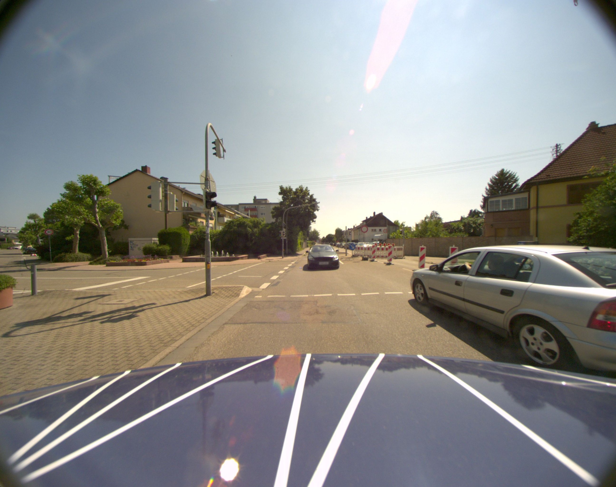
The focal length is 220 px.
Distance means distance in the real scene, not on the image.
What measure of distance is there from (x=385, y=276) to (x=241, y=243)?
78.5 feet

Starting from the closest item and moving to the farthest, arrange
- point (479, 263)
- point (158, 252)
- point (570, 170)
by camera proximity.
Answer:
point (479, 263), point (570, 170), point (158, 252)

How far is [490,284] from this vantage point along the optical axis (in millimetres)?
3192

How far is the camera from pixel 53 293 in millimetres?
8170

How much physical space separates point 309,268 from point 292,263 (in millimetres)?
5356

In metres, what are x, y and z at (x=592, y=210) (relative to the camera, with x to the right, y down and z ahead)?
(15.97, -1.99, 12.18)

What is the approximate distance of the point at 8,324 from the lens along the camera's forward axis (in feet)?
15.8

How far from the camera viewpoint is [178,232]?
86.9 ft

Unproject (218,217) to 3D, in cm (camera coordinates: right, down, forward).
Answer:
(-1843, -580, 4382)

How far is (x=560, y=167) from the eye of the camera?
18.0 m

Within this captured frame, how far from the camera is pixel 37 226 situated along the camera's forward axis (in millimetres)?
41487

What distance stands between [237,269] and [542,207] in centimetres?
2502

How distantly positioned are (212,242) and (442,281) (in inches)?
1128

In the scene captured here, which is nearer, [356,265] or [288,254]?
[356,265]

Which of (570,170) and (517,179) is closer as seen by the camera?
(570,170)

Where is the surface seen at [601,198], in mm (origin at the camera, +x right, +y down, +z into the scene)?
(15760, -2533, 11682)

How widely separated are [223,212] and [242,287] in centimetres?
4178

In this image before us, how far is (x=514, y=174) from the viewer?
138 feet

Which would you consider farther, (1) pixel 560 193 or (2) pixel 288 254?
(2) pixel 288 254

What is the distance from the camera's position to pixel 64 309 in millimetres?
5894

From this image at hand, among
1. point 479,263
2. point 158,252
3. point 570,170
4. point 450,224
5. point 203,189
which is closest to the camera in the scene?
point 479,263

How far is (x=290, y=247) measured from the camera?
2999cm

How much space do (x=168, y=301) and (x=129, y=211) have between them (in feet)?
107
